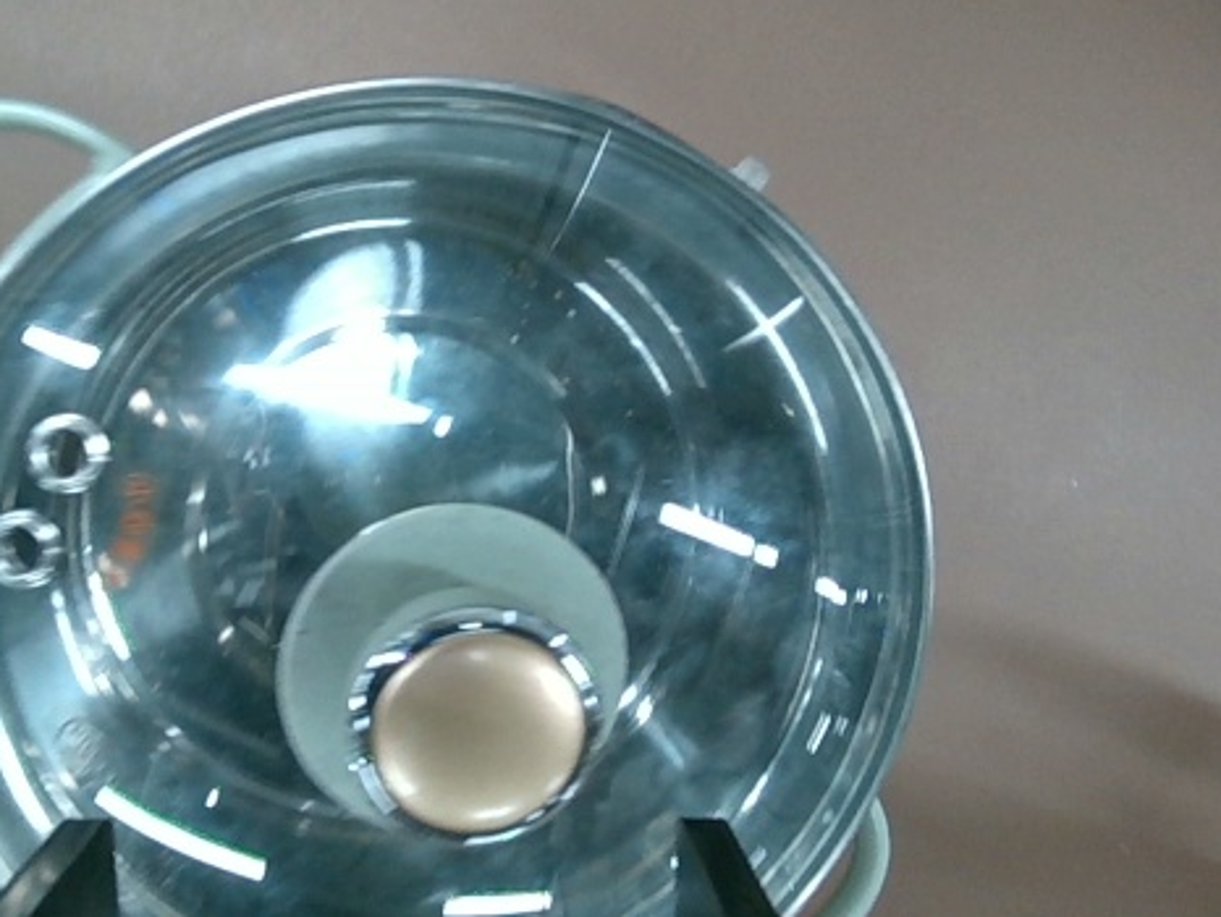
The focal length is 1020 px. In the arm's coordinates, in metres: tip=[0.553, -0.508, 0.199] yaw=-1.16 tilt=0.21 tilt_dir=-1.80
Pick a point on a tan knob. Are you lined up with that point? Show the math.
Tan knob: pixel (475, 734)
Going straight down, the gripper lands at: (392, 817)
Gap right in the image ≈ 0.014 m
Gap up in the image ≈ 0.014 m
Image right, in the arm's axes = (cos(yaw), sin(yaw)) = (cos(-1.16), sin(-1.16)) = (0.399, -0.917)
Image up, in the arm's axes = (-sin(yaw), cos(yaw)) = (0.917, 0.399)
Move = gap right × image right + gap up × image up = 0.014 × (0.399, -0.917) + 0.014 × (0.917, 0.399) = (0.018, -0.007) m
Goal = tip + move = (0.553, -0.508) + (0.018, -0.007) = (0.571, -0.515) m
Length of the move = √(0.018² + (-0.007)²) = 0.019 m
Lined up (within 0.02 m)? 0.019 < 0.02, so yes
